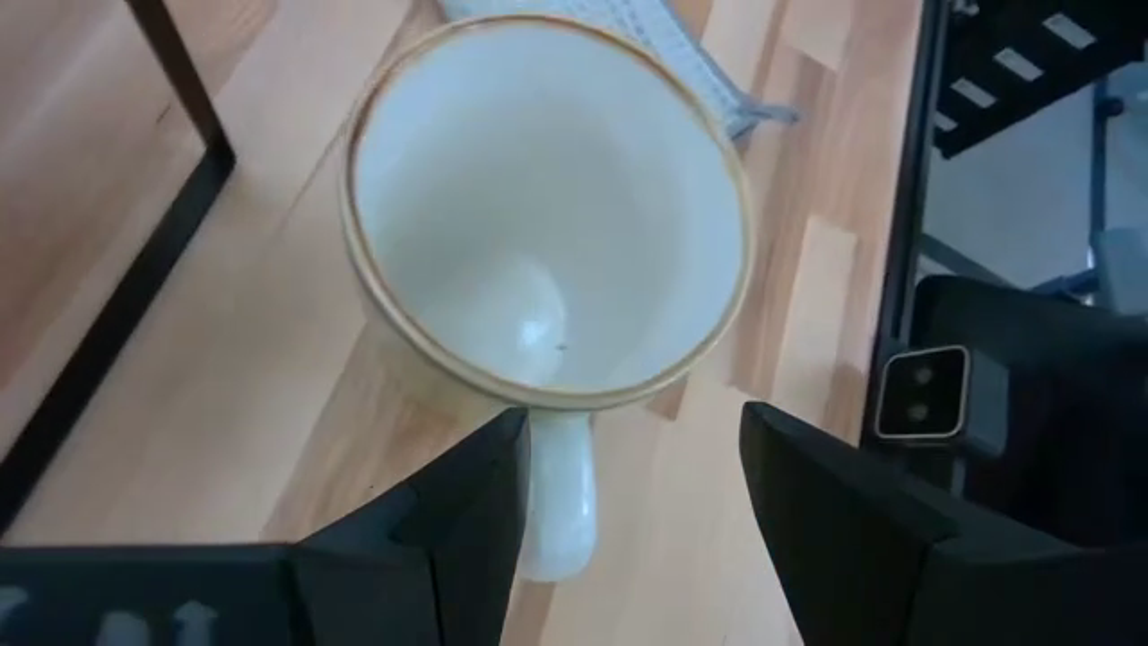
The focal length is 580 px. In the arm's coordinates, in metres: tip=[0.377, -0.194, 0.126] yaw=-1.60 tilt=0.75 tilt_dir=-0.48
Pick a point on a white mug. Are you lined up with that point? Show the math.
White mug: at (535, 325)
Where the gripper would land, going straight down: (479, 473)
Gap right in the image ≈ 0.012 m
Gap up in the image ≈ 0.053 m
Image right, in the arm's axes = (cos(yaw), sin(yaw)) = (cos(-1.60), sin(-1.60)) = (-0.029, -1.000)
Image up, in the arm's axes = (-sin(yaw), cos(yaw)) = (1.000, -0.029)
Move = gap right × image right + gap up × image up = 0.012 × (-0.029, -1.000) + 0.053 × (1.000, -0.029) = (0.053, -0.014) m
New position = tip + move = (0.377, -0.194) + (0.053, -0.014) = (0.430, -0.208) m
Distance to move = √(0.053² + (-0.014)²) = 0.055 m
Lined up (within 0.02 m)? 0.055 ≥ 0.02, so no
